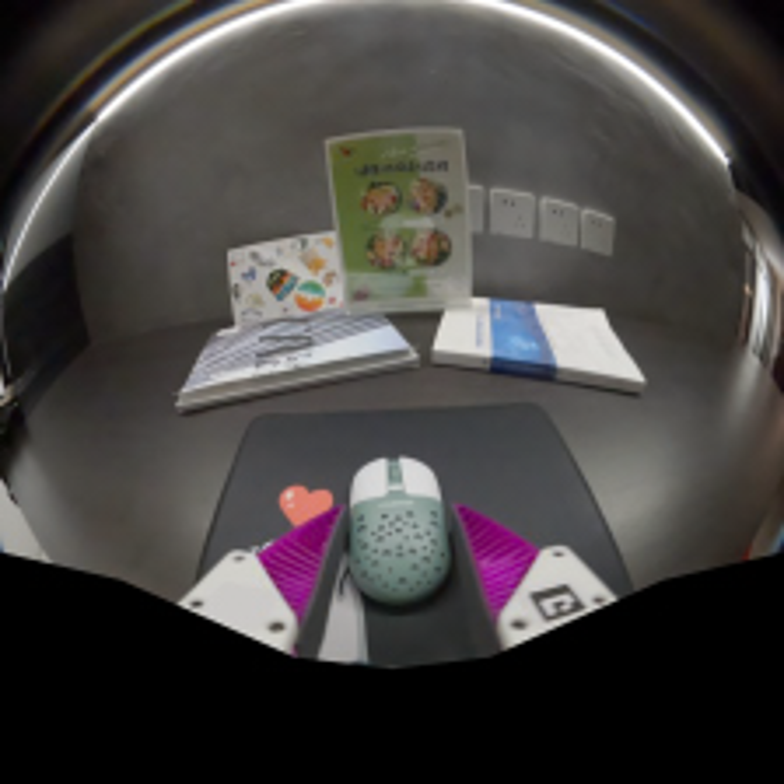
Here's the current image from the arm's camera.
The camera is 19 cm above the tabletop.
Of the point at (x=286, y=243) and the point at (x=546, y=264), the point at (x=286, y=243) is higher.
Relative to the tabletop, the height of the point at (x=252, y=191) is 26 cm.
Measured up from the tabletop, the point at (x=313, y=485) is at 0 cm.
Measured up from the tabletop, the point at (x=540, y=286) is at 5 cm.
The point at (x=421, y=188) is 22 cm above the tabletop.
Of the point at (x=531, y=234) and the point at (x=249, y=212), the point at (x=249, y=212) is higher.
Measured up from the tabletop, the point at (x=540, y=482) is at 0 cm.
